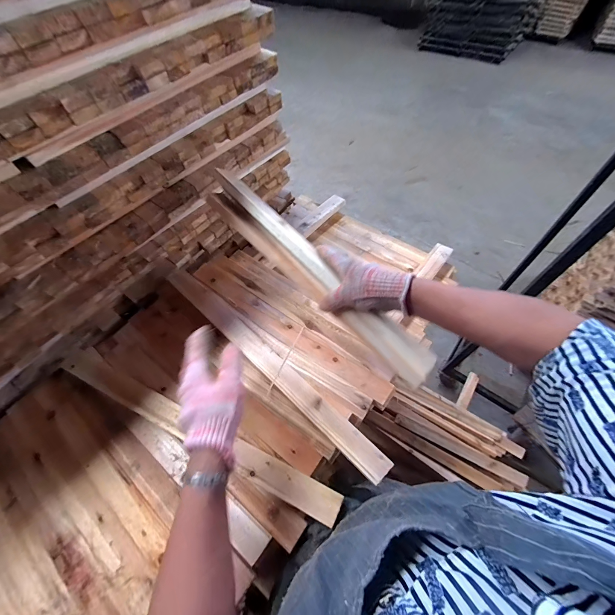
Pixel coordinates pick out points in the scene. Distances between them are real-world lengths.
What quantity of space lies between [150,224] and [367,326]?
0.481m

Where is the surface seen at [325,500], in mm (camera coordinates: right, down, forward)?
(26, 279, 412)

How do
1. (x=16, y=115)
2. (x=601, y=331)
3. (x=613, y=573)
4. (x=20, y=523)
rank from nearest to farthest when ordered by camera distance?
(x=613, y=573)
(x=601, y=331)
(x=16, y=115)
(x=20, y=523)

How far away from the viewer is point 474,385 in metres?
1.401

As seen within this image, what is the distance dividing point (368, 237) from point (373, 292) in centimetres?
44.8

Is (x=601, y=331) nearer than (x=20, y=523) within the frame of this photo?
Yes

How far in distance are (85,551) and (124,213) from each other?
54.6 centimetres

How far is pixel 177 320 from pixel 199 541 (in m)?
0.435

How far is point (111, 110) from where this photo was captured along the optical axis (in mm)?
444

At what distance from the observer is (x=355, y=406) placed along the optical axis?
1.634ft

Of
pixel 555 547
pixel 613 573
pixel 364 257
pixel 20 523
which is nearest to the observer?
pixel 613 573

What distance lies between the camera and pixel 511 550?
6.61 inches

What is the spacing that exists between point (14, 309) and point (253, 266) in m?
0.439

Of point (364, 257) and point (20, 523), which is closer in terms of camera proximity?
point (20, 523)

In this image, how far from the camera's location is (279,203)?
87.6 cm

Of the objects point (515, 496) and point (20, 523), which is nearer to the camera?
point (515, 496)

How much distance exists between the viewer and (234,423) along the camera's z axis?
32.5cm

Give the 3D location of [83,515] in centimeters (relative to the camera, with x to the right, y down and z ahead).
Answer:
(-34.5, 32.1, 44.1)

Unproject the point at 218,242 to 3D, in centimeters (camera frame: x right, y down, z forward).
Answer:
(-23.5, -17.2, 75.9)

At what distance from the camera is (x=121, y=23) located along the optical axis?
40.1 cm

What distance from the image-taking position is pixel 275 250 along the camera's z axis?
0.495 m

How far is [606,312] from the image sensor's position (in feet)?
4.533

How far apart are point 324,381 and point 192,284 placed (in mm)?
372
